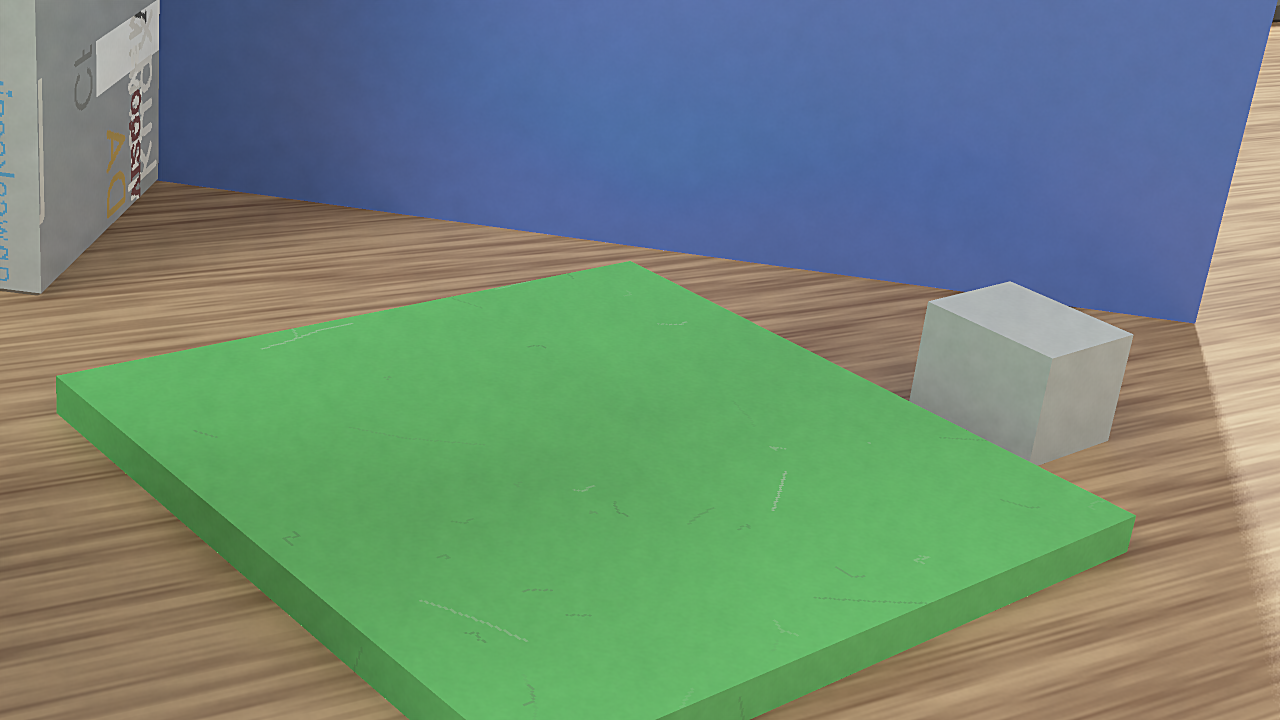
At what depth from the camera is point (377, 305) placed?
29.5 cm

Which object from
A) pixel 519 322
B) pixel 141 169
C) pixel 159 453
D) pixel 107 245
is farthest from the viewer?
pixel 141 169

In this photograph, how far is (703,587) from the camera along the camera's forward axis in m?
0.212

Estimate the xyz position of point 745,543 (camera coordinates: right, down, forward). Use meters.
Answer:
(0.013, 0.023, 0.223)

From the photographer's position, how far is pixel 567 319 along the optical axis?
0.284m

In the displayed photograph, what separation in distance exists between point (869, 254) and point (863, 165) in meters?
0.017

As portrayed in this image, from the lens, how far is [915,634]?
0.215 metres

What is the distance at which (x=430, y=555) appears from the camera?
8.34 inches

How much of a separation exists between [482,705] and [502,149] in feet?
0.535

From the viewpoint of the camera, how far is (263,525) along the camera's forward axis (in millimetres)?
214

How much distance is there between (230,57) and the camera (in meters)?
0.328

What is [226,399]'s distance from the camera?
244 millimetres

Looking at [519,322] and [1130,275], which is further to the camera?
[1130,275]

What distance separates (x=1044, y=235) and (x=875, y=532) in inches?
4.55

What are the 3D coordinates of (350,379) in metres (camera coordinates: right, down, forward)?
(-0.041, 0.003, 0.254)

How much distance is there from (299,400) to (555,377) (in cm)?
3.8

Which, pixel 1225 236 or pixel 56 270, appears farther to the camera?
pixel 1225 236
